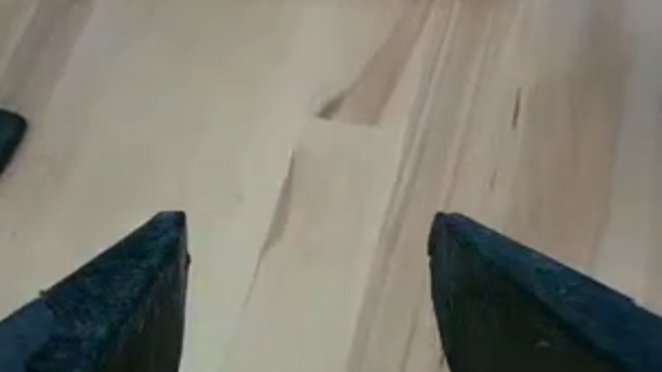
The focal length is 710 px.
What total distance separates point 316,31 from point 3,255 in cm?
17.6

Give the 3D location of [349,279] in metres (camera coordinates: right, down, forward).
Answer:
(0.006, 0.035, 0.275)

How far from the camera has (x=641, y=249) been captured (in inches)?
10.33

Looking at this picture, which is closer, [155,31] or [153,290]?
[153,290]

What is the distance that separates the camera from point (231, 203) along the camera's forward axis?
0.973 ft

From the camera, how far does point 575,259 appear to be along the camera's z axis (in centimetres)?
26.5

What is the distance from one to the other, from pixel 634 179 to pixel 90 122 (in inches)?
9.12

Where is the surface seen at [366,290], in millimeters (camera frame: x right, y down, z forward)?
(12, 38, 272)

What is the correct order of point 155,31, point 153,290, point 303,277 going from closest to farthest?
1. point 153,290
2. point 303,277
3. point 155,31

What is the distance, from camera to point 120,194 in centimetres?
30.7

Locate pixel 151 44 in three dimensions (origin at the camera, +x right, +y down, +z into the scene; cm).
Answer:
(-9.0, -7.0, 34.0)

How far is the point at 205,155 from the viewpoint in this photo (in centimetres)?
30.8

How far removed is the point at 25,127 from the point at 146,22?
0.266 ft

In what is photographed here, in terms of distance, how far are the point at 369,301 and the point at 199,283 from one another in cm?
6.8

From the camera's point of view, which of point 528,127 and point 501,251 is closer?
point 501,251

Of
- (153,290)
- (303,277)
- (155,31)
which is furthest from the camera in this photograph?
(155,31)

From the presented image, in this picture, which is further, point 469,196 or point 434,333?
point 469,196

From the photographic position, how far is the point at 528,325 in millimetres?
76

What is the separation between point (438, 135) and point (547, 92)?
0.149 ft

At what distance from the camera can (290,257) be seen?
282 mm

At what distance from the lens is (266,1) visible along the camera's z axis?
1.108 feet

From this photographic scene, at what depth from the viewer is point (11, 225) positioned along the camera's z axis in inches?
12.22

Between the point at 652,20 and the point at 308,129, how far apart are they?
14.3 cm
